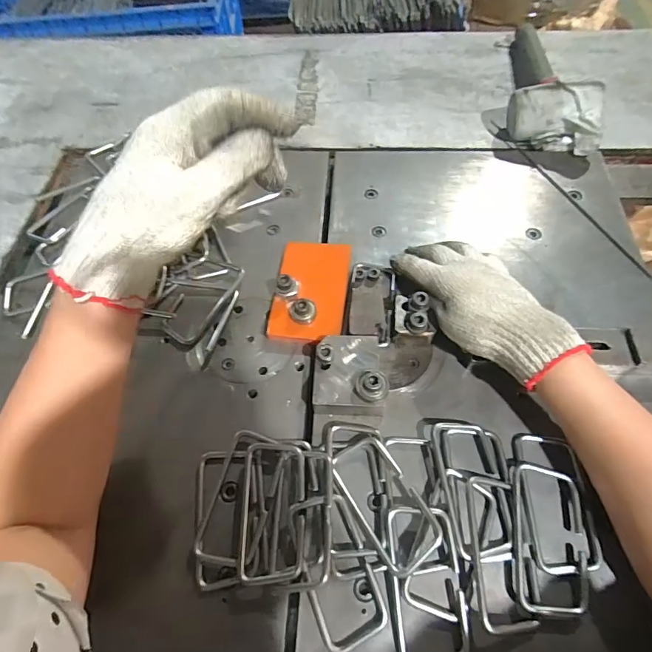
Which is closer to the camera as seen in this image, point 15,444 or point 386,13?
point 15,444

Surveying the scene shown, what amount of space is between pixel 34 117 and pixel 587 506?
88.5cm

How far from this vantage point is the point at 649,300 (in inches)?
17.26

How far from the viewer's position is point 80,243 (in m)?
0.247

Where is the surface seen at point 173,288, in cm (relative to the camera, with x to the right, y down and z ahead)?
(-17.2, -4.2, 46.3)

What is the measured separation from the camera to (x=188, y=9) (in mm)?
1286

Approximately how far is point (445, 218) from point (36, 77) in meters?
0.750

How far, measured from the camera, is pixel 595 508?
0.328 meters

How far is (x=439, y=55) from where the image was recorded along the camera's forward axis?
69.4cm

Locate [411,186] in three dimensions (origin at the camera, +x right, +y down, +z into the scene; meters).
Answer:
(0.111, -0.181, 0.533)

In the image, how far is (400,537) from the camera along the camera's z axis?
1.097ft

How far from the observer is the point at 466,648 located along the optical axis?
29.2cm

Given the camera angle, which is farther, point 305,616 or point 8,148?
point 8,148

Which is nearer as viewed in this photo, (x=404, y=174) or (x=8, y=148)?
(x=404, y=174)

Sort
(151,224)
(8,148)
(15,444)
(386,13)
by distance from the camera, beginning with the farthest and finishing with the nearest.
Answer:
1. (386,13)
2. (8,148)
3. (15,444)
4. (151,224)

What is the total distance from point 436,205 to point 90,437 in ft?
1.455

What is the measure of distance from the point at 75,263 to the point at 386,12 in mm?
1522

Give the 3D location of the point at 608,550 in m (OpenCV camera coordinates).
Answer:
(0.219, 0.174, 0.318)

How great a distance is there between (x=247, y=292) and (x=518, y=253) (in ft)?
1.045

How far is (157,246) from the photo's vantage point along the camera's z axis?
0.250 m

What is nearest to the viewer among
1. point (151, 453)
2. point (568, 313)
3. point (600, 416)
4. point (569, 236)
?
point (600, 416)

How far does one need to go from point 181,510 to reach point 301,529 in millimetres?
107

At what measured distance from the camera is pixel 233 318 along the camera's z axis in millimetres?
448
